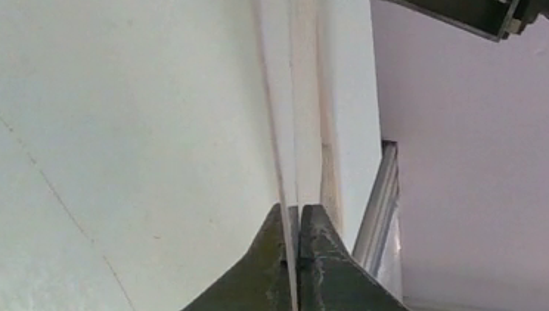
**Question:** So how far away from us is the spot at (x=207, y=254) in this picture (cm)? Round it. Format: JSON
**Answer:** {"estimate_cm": 30}

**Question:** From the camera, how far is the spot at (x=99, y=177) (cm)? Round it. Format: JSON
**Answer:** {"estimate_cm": 22}

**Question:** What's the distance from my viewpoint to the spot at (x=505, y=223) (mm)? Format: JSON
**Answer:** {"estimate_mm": 809}

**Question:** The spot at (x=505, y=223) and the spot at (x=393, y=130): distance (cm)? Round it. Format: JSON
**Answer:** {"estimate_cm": 20}

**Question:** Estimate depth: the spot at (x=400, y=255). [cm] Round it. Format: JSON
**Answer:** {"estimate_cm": 90}

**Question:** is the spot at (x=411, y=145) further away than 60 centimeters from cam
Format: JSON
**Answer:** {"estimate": true}

